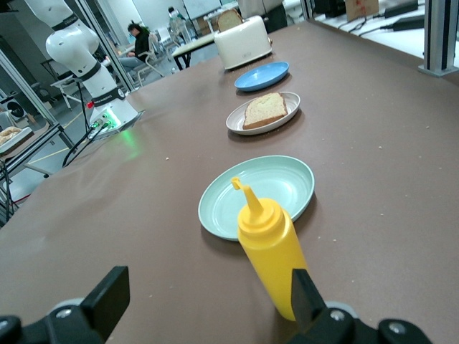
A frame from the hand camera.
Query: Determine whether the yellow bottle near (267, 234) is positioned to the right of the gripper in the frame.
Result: yes
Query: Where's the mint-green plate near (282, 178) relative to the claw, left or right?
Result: Going by the photo, right.
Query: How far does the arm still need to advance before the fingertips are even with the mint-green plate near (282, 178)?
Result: 13.0 in from the fingertips.
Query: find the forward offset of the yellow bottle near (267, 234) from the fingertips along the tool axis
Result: About 2.0 in.
